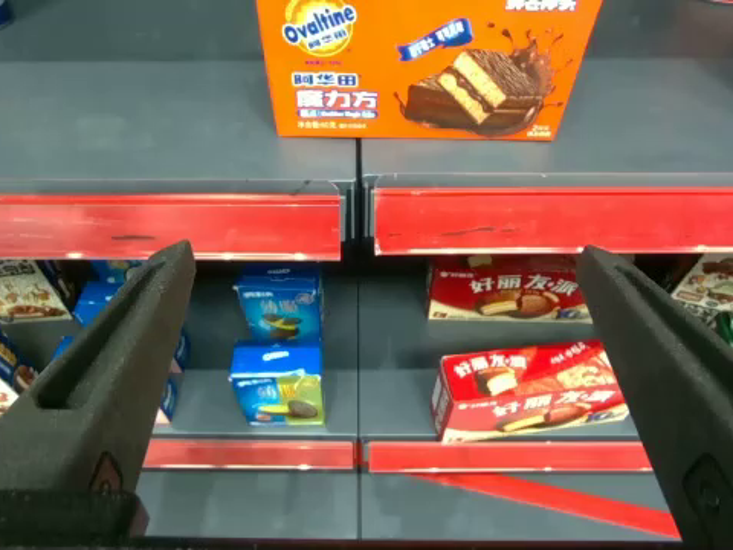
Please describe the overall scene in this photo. The photo shows grey store shelves with red front edges, viewed between two dark gripper fingers. An orange Ovaltine box stands on the upper shelf, while blue boxes and red boxes of packaged snacks are placed on the shelf below. Further packages are partly visible at the left and right sides.
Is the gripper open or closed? It is open.
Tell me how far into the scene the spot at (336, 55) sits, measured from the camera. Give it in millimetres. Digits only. 282
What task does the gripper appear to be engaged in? It appears to be approaching the shelves to pick up or arrange packaged snacks.
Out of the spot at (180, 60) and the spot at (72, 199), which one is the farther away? spot at (180, 60)
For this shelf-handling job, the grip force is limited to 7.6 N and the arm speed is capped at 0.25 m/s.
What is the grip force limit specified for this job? The grip force limit is 7.6 N.
